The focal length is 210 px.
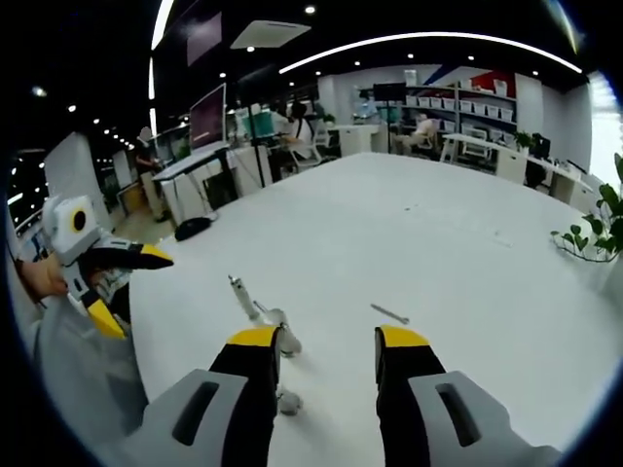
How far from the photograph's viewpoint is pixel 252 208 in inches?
21.66

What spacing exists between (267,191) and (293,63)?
5303 millimetres

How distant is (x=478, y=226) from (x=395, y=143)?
13.253 feet

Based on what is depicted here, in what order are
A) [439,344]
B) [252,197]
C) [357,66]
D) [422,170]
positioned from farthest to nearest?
[357,66] > [422,170] > [252,197] > [439,344]

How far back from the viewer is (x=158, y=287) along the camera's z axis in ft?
0.982

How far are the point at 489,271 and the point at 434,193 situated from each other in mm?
330

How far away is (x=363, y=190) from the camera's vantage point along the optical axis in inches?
22.42

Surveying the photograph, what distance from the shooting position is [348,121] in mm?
5088

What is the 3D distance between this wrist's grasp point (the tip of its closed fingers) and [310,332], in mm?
106

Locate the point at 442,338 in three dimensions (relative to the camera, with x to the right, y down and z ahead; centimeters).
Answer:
(13.5, 11.3, 18.3)

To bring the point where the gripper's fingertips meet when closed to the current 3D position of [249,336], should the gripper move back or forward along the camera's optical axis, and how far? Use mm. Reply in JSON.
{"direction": "back", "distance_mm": 36}

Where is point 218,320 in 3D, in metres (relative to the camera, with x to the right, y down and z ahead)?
(-0.140, 0.113, 0.239)

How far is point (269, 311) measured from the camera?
173mm

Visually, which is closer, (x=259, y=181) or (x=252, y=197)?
(x=252, y=197)

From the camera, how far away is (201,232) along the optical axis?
0.473 metres

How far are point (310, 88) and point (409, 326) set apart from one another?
261.67 inches

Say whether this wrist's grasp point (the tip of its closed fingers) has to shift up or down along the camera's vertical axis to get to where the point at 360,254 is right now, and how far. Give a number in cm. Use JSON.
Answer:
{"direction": "up", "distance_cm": 3.4}

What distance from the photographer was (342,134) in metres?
3.316

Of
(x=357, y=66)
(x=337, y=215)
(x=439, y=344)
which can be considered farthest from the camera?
(x=357, y=66)

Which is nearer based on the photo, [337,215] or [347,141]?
[337,215]

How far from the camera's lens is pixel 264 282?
0.298 m

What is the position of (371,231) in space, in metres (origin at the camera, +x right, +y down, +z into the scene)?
(0.094, -0.012, 0.385)

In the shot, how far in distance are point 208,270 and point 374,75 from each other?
6.182m

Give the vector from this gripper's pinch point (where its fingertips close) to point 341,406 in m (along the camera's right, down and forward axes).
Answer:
(0.014, 0.093, 0.016)

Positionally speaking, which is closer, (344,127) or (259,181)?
(259,181)

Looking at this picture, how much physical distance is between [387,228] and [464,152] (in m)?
3.916

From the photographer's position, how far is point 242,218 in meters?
0.501
